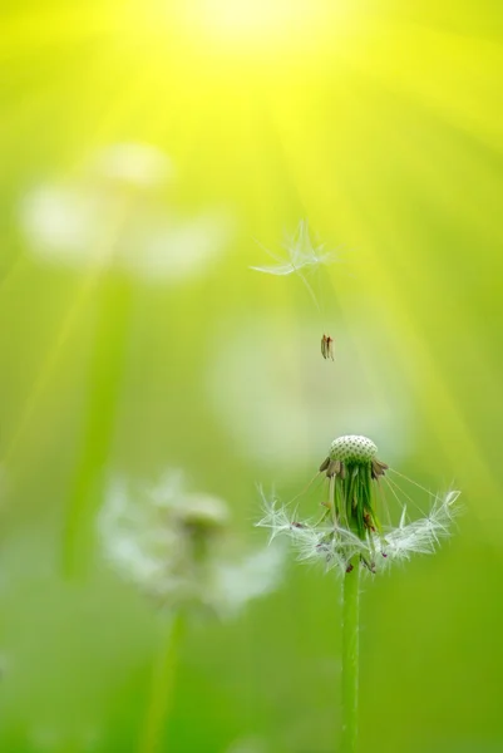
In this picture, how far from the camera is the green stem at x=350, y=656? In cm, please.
25.4

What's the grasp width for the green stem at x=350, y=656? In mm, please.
3

